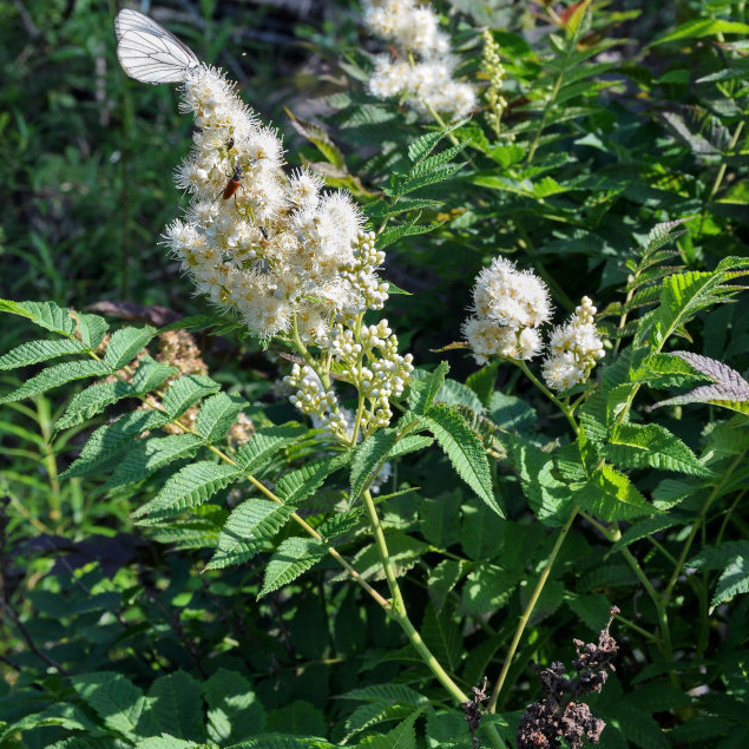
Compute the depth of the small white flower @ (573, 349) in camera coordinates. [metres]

Looks like 0.708 m.

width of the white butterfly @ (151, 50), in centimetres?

Approximately 2.9 cm.

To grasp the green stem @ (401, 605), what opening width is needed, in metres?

Best guess: 0.007 m.

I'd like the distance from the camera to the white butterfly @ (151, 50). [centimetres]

Roughly 76.9 cm.

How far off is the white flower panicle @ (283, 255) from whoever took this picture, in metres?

Its depth is about 0.669 m.

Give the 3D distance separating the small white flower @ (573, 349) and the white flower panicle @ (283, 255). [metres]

0.139 m

